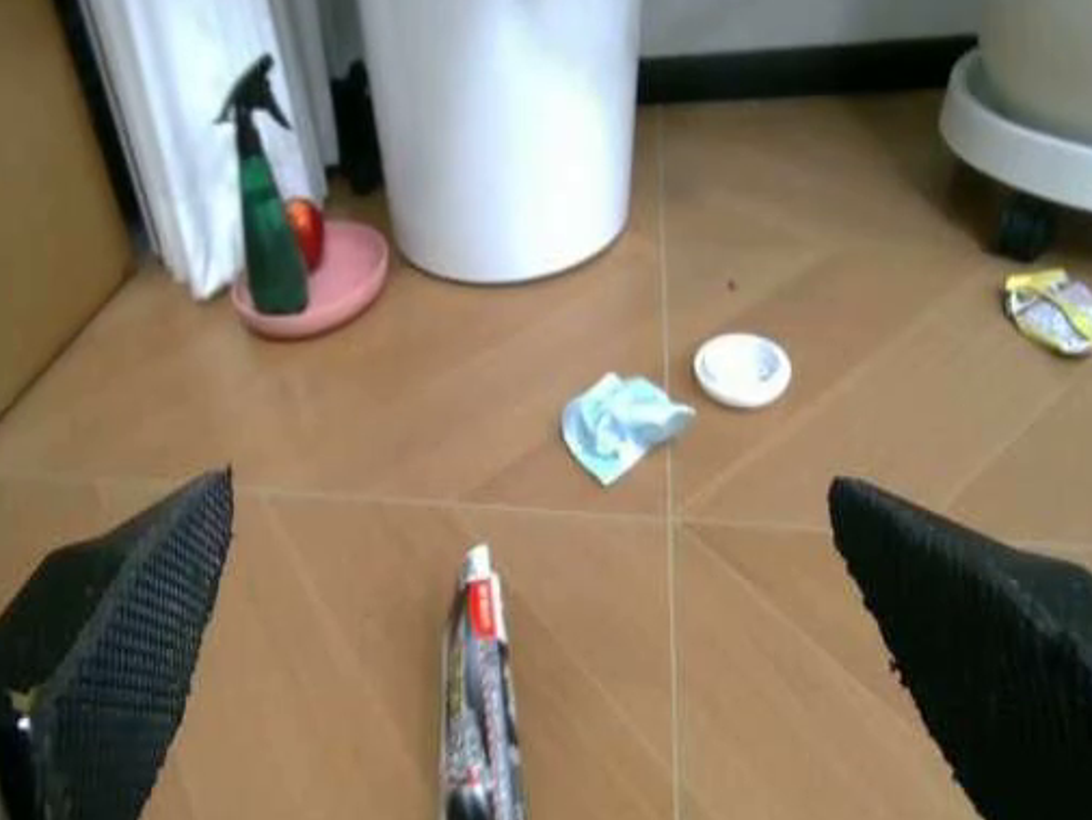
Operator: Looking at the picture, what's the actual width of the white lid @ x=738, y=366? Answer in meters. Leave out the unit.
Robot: 0.098
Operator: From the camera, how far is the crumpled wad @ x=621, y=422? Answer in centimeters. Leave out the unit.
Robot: 68.7
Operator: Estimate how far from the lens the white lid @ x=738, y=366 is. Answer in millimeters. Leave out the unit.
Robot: 726
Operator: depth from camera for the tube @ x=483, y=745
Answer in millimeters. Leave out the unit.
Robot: 465
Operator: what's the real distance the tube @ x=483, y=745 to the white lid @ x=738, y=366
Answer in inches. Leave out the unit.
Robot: 17.3
